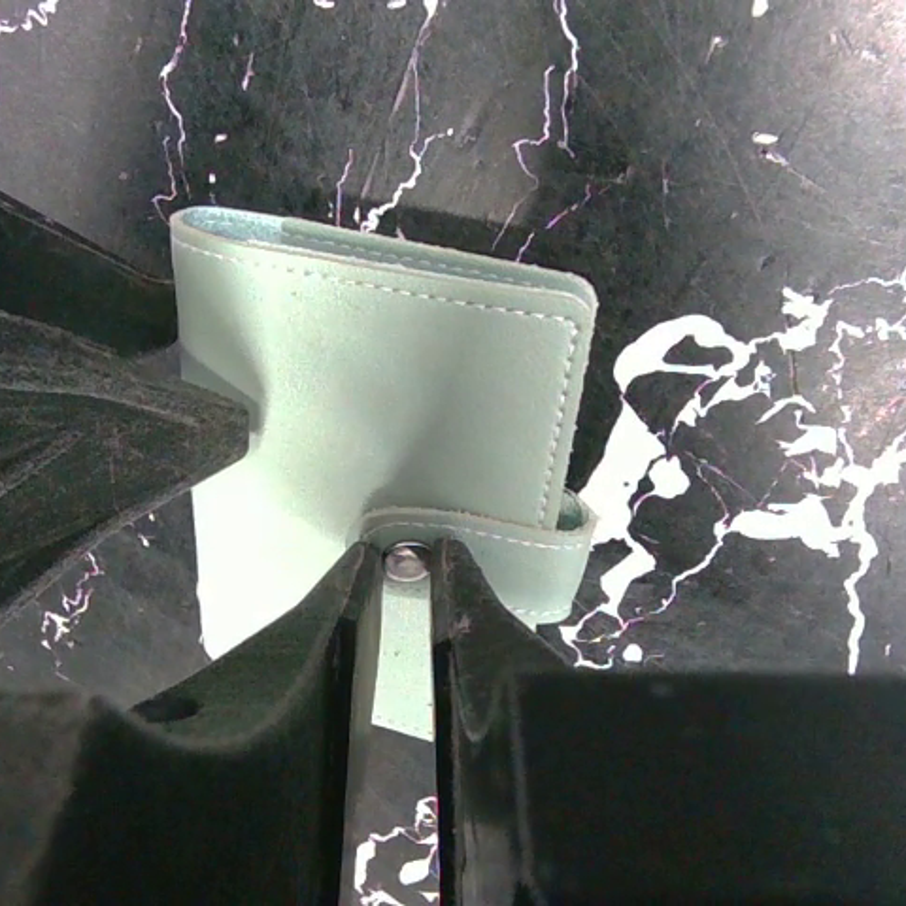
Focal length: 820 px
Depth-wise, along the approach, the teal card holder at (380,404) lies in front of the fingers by 0.016 metres.
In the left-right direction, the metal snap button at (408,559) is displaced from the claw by 0.001 metres right.
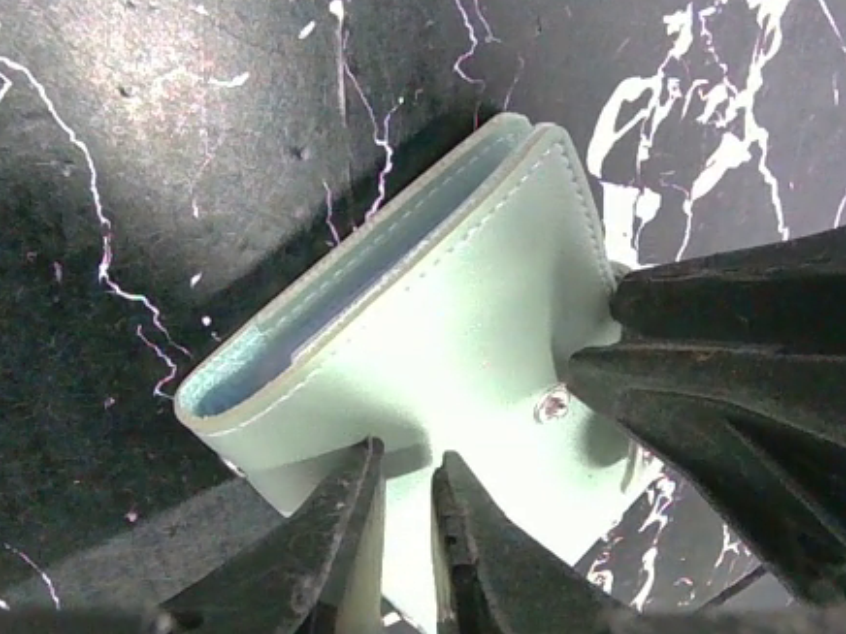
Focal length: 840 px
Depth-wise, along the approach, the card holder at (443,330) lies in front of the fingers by 0.009 metres.
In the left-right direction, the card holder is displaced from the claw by 0.007 metres right.
